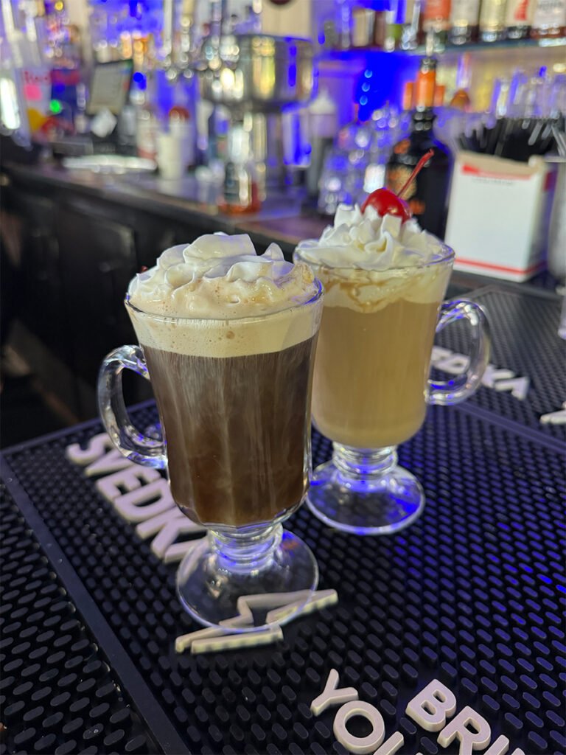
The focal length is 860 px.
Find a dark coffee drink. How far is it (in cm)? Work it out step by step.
Location: (231, 375)
Endpoints: (216, 234), (245, 525)
Size in pixels = sqrt((245 - 216)^2 + (525 - 234)^2) = 292 px
Real size: about 12.8 cm
Depth = focal length * real size / size in pixels = 860 * 12.8 / 292 = 37.7 cm
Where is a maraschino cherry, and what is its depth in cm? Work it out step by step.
Location: (394, 199)
Endpoints: (379, 213), (433, 150)
Size in pixels = sqrt((433 - 379)^2 + (213 - 150)^2) = 83 px
Real size: about 4.3 cm
Depth = focal length * real size / size in pixels = 860 * 4.3 / 83 = 44.6 cm
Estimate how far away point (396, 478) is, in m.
0.48
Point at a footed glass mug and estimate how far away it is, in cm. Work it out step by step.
Location: (228, 444)
Endpoints: (210, 320), (249, 628)
Size in pixels = sqrt((249 - 210)^2 + (628 - 320)^2) = 310 px
Real size: about 14.2 cm
Depth = focal length * real size / size in pixels = 860 * 14.2 / 310 = 39.4 cm
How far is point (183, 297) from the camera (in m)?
0.36
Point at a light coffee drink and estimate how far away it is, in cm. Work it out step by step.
Location: (378, 363)
Endpoints: (367, 532), (389, 215)
Size in pixels = sqrt((389 - 367)^2 + (532 - 215)^2) = 318 px
Real size: about 16.3 cm
Depth = focal length * real size / size in pixels = 860 * 16.3 / 318 = 44.1 cm
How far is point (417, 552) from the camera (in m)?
0.42
